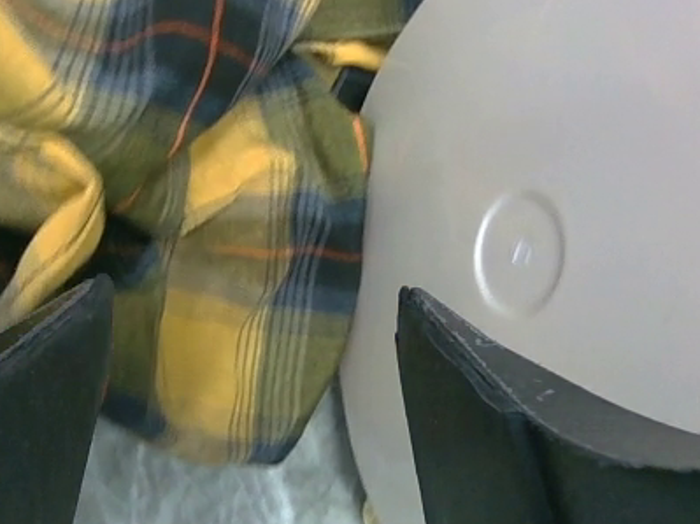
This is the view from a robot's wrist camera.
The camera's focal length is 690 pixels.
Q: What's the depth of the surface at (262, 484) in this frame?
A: 0.286 m
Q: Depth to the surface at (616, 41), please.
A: 0.184 m
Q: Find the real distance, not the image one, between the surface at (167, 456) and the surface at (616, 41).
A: 0.214 m
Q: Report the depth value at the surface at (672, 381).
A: 0.164 m
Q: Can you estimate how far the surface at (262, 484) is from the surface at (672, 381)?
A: 0.176 m
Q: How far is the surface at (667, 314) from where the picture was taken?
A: 0.167 m
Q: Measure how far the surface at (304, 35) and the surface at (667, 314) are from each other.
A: 0.190 m
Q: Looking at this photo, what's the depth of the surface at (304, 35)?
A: 0.291 m
